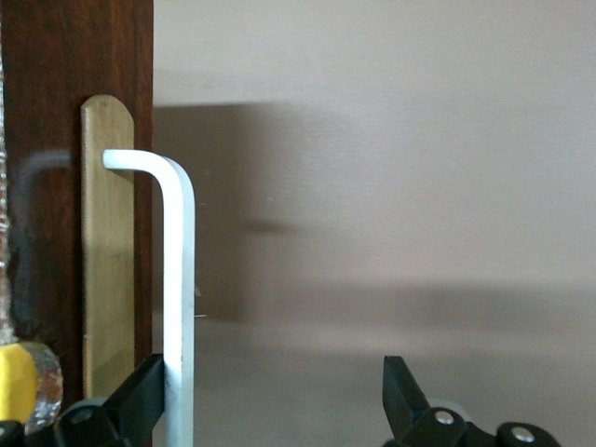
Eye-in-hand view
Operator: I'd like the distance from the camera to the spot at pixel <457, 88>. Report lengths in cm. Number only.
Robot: 25
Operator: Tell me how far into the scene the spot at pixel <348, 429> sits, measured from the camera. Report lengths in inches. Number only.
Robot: 11
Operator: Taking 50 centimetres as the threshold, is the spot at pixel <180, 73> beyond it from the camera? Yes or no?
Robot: no
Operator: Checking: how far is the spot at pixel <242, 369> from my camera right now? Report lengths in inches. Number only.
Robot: 11
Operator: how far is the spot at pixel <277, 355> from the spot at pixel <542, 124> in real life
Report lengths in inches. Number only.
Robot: 10
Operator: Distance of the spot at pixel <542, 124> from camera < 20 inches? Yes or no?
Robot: yes
